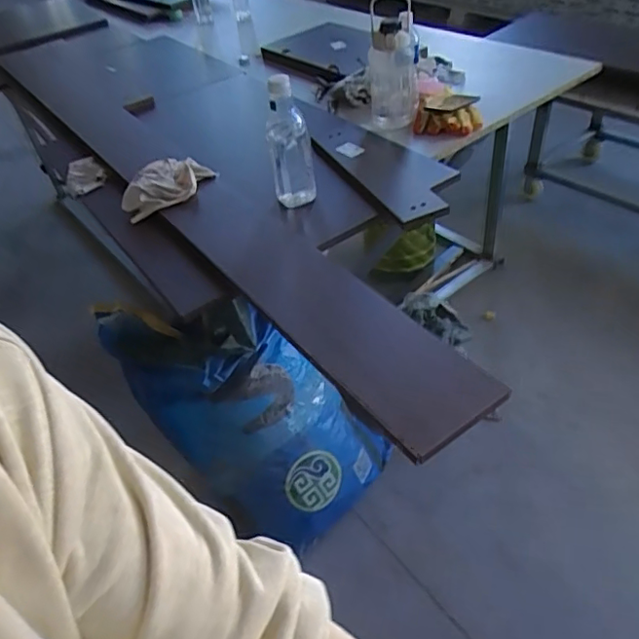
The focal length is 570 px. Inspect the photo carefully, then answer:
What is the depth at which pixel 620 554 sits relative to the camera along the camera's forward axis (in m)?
1.403

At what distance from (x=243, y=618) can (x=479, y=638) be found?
1.318 metres

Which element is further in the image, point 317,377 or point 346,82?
point 346,82

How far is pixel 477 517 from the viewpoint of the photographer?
1.524 meters

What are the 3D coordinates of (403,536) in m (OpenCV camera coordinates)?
(0.230, 0.593, 1.551)

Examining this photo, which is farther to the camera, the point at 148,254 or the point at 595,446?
the point at 595,446

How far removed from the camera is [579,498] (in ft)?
5.003

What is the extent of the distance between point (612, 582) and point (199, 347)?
1.130 m

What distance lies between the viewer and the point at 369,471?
148.0cm

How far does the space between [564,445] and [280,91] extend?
4.070 ft

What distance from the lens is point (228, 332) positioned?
1.269 m

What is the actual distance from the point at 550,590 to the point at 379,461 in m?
0.510

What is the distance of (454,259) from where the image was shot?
2260 mm

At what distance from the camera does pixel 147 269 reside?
1124 millimetres

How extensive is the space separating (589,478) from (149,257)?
129.2 centimetres

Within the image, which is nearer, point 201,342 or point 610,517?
point 201,342

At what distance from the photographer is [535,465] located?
5.258ft

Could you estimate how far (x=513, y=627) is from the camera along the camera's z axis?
1.361m

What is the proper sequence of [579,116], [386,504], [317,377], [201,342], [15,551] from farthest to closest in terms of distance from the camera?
[579,116], [386,504], [317,377], [201,342], [15,551]

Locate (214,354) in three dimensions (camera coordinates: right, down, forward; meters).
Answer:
(-0.230, 0.076, 1.244)

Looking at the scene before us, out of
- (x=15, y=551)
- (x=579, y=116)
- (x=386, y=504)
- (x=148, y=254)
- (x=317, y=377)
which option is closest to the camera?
(x=15, y=551)

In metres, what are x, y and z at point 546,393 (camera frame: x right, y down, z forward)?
(0.691, 0.223, 1.722)

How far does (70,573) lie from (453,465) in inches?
58.45
